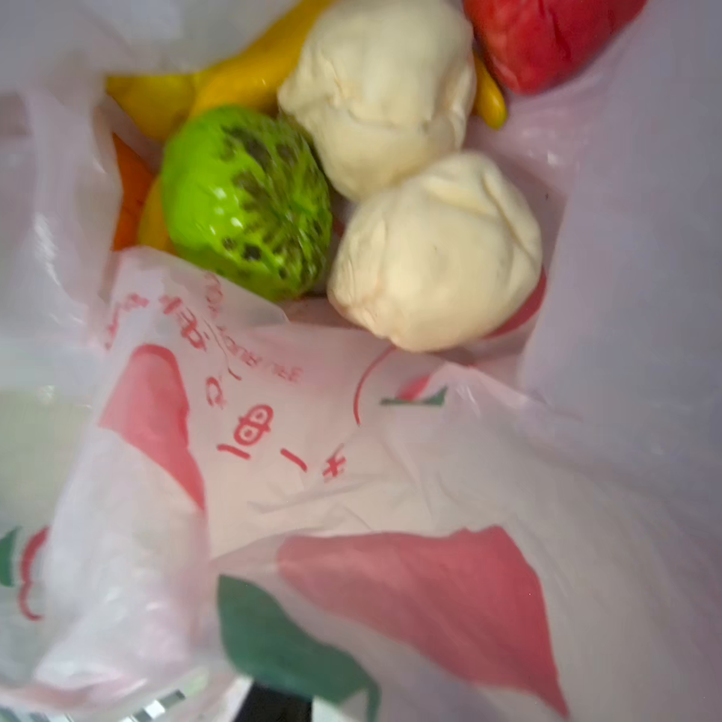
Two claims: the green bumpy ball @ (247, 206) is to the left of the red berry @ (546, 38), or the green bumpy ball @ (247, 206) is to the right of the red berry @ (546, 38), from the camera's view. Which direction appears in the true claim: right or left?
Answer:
left
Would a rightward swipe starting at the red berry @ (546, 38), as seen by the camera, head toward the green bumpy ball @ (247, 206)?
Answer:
no
